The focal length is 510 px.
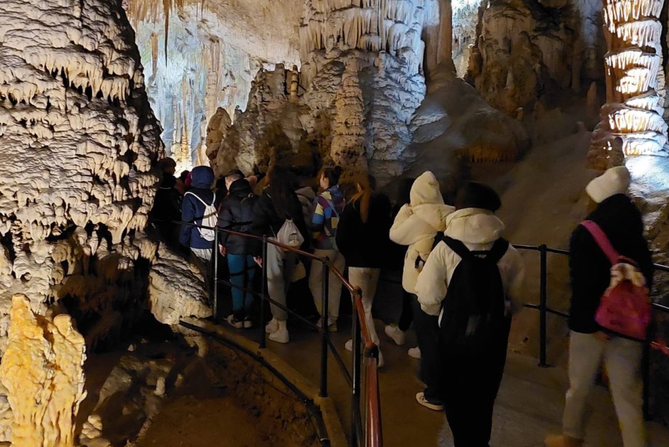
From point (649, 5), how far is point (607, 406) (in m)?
7.82

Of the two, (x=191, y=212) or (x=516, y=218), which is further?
(x=516, y=218)

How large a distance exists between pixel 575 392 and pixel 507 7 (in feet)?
45.3

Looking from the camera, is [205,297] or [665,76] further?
[665,76]

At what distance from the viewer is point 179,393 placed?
504 centimetres

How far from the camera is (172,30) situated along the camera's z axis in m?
16.0

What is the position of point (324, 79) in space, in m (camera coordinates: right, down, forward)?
(-0.20, -2.96, 10.60)

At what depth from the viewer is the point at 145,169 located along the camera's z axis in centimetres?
537

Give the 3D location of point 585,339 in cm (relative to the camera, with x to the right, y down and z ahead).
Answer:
(129, 59, 264)

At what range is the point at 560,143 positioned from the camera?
34.8ft

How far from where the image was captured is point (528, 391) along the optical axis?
12.8 feet

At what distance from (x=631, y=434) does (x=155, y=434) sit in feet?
11.9

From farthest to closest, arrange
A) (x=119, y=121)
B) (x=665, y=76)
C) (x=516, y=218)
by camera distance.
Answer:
(x=665, y=76) → (x=516, y=218) → (x=119, y=121)

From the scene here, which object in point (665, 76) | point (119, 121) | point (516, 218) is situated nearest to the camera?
point (119, 121)

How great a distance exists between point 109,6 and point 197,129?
1522 centimetres

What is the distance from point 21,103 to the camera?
4.60m

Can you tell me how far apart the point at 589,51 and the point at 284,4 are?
8.47 m

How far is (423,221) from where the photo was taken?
318cm

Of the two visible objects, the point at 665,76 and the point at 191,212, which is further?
the point at 665,76

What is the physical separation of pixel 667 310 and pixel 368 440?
7.88 ft

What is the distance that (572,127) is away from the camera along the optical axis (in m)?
11.8

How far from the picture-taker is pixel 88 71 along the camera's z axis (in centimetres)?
489

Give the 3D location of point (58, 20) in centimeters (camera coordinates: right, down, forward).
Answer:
(-254, -186, 474)
